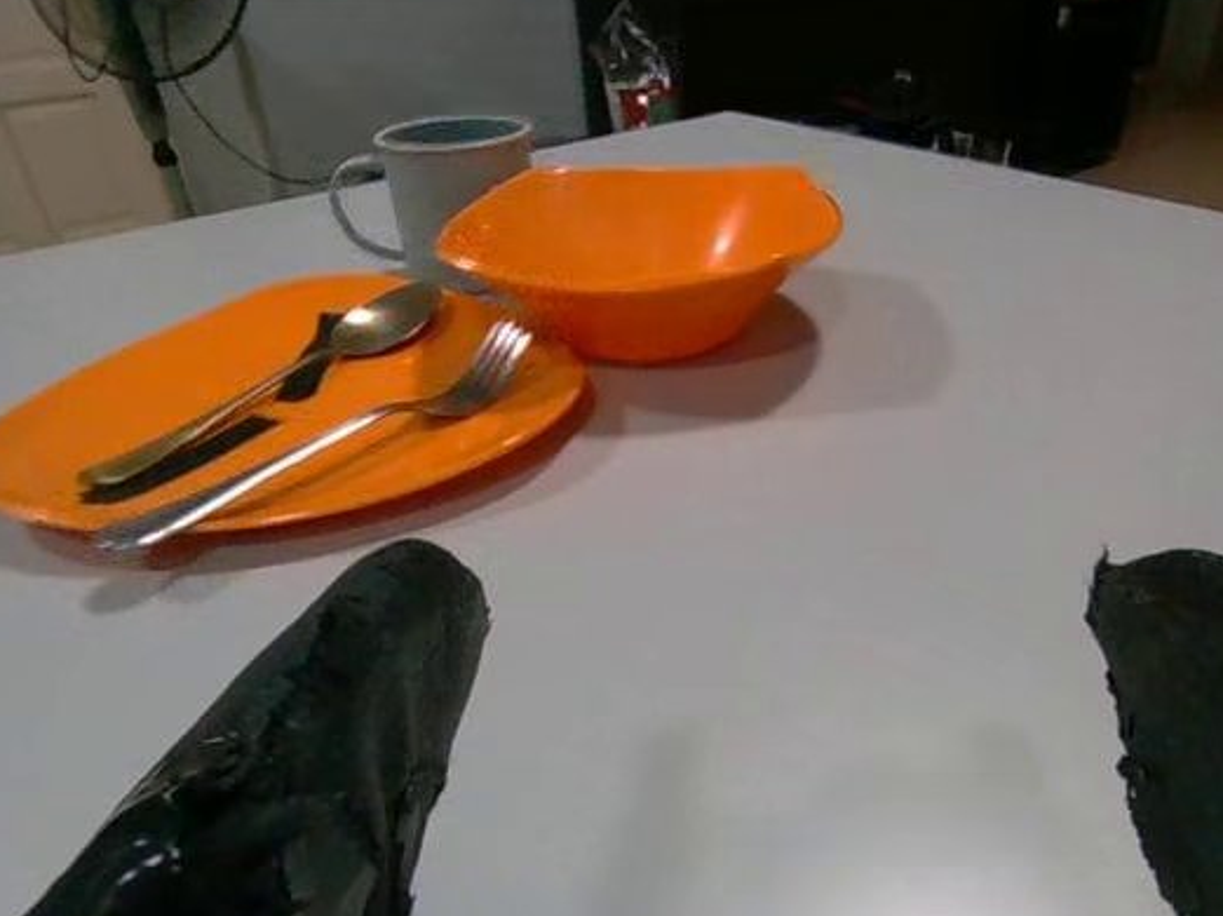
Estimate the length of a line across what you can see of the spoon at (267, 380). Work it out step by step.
Real size ≈ 17.3 cm
Edge pixels: (79, 475), (440, 295)
Apparent size = √((440 − 79)² + (475 − 295)²) = 403 px
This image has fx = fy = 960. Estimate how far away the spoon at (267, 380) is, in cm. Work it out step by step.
Distance = focal length × real size ÷ apparent size = 960 × 17.3 ÷ 403 = 41.2 cm
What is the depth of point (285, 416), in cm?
39.4
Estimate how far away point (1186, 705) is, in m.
0.082
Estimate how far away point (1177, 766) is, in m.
0.084
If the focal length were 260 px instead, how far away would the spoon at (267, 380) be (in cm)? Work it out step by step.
Distance = focal length × real size ÷ apparent size = 260 × 17.3 ÷ 403 = 11.2 cm
